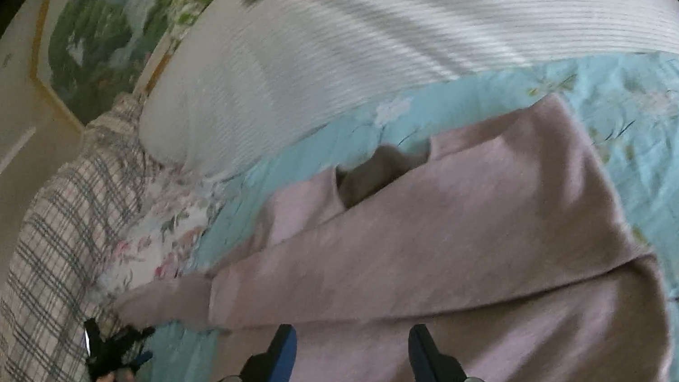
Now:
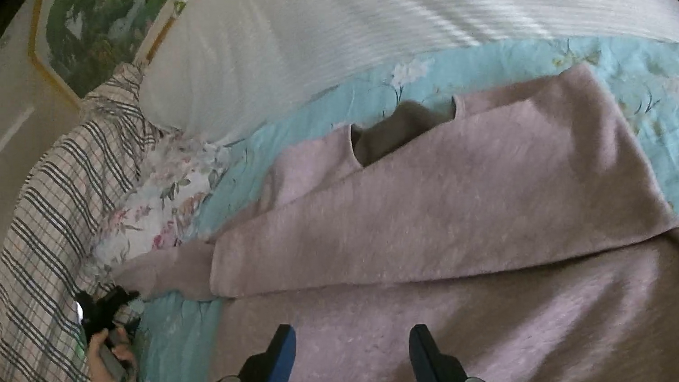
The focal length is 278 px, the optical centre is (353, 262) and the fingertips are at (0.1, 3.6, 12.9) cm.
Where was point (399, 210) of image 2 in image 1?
[375, 251]
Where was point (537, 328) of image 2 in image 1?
[491, 362]
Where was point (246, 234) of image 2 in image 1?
[241, 270]
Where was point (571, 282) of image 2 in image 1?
[526, 318]
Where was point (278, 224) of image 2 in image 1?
[270, 261]
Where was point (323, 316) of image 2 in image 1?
[308, 349]
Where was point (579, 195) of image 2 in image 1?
[542, 231]
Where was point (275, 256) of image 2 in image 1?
[266, 291]
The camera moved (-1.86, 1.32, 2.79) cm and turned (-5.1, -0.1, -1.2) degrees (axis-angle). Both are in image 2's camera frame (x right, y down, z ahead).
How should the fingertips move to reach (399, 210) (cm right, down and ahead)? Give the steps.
Same point in image 1: (375, 251)
Lens distortion: small
Corrected for the turn = (375, 251) rotated by (5.1, 0.1, 1.2) degrees = (376, 227)
Parallax in x = 376 - 399 = -23 px
Pixels from centre = 376 - 353 = 23 px
Depth = (focal length × move right - pixels from centre × move ahead) / parallax = (278 × (-1.86) - 23 × 2.79) / (-23) = (-517.08 - 64.17) / (-23) = -581.25 / (-23) = 25.3 cm
Right of the camera = (x - centre x) × depth / focal length = (399 - 353) × 25.3 / 278 = 4.2 cm
Down from the camera = (y - centre y) × depth / focal length = (210 - 262) × 25.3 / 278 = -4.7 cm
Offset = (right, down, depth) - fingertips = (4.2, -4.7, 25.3) - (0.1, 3.6, 12.9) = (4.1, -8.3, 12.4) cm
If I closed now, would that point be between the fingertips? no
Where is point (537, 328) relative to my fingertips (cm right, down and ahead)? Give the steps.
Same point in image 1: (491, 362)
Lens distortion: too large to triangulate
Estimated depth ≈ 13.8 cm
Right of the camera ≈ 11.2 cm
Down from the camera ≈ 4.0 cm
Offset = (right, down, depth) - fingertips = (11.2, 4.0, 13.8) - (0.1, 3.6, 12.9) = (11.1, 0.4, 0.9) cm
If I closed now, would that point be between the fingertips? no
